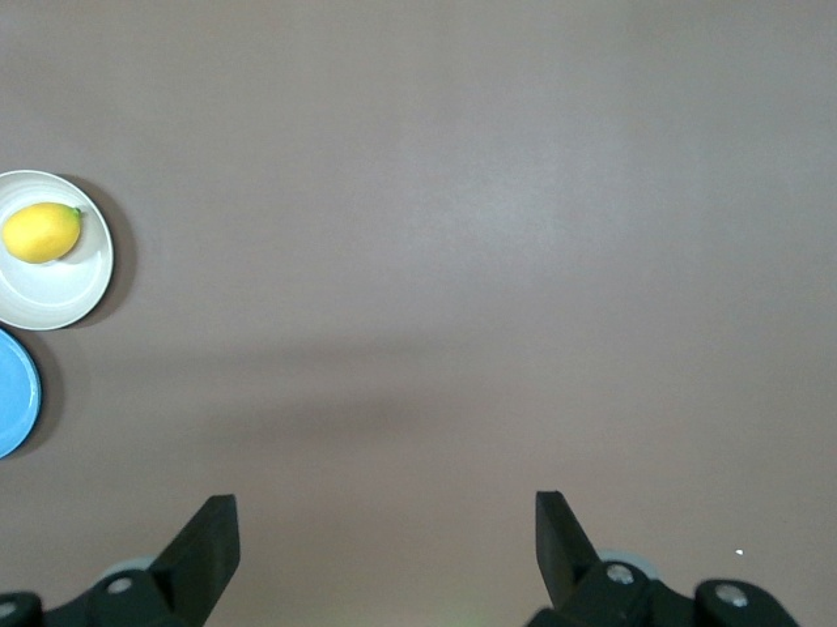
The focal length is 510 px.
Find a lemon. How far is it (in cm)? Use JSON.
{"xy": [45, 229], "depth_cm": 58.7}
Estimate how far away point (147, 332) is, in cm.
65.7
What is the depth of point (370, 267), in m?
0.639
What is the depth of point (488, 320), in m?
0.643
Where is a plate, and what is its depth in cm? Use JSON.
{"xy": [50, 294], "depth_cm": 65.0}
